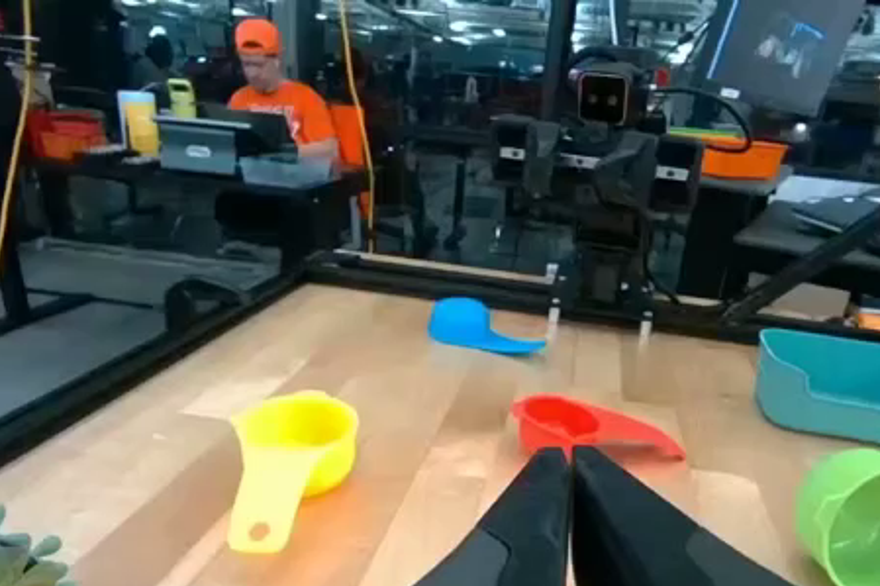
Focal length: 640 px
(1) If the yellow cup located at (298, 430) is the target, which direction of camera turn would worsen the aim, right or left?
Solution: right
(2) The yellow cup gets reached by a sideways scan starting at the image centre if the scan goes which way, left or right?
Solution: left
